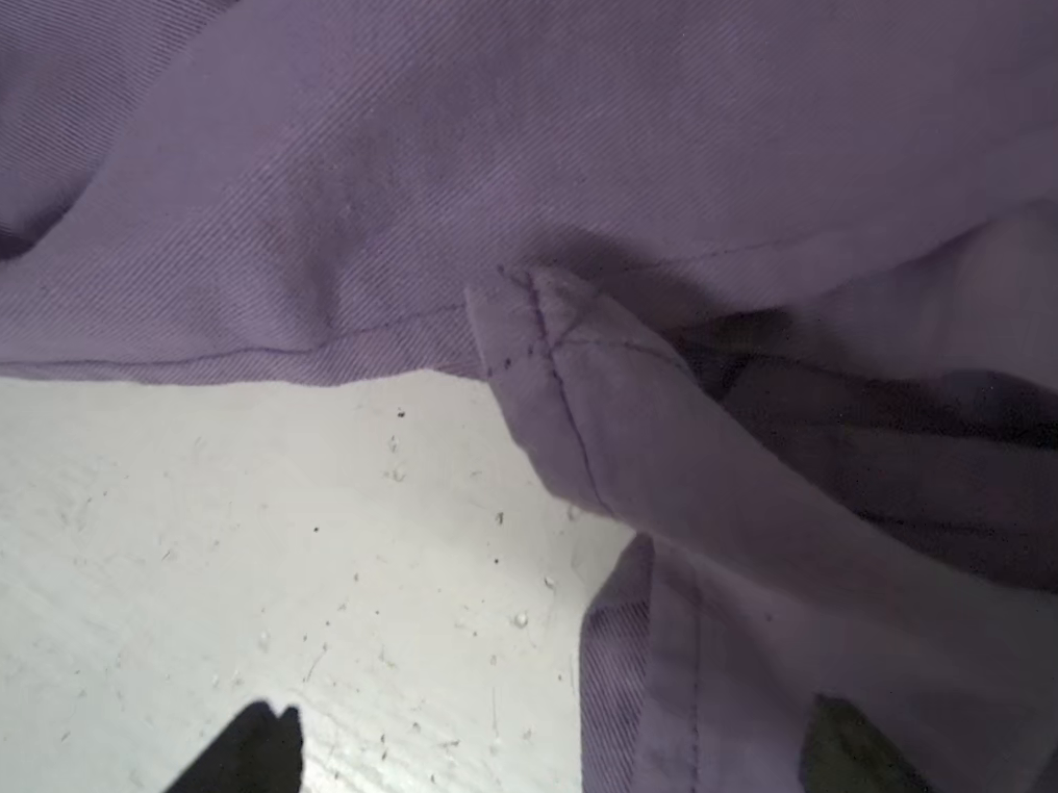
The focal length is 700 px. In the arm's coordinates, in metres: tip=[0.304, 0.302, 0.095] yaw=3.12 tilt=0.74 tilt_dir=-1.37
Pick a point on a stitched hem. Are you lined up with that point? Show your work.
Stitched hem: pixel (647, 693)
Spot straight below the gripper: (612, 654)
Offset right in the image ≈ 0.008 m
Offset up in the image ≈ -0.007 m
Image right, in the arm's axes = (cos(yaw), sin(yaw)) = (cos(3.12), sin(3.12)) = (-1.000, 0.022)
Image up, in the arm's axes = (-sin(yaw), cos(yaw)) = (-0.022, -1.000)
Move = offset right × image right + offset up × image up = 0.008 × (-1.000, 0.022) + (-0.007) × (-0.022, -1.000) = (-0.008, 0.007) m
Target = tip + move = (0.304, 0.302) + (-0.008, 0.007) = (0.296, 0.309) m
Distance to move = √((-0.008)² + 0.007²) = 0.011 m
Lined up (within 0.02 m)? 0.011 < 0.02, so yes
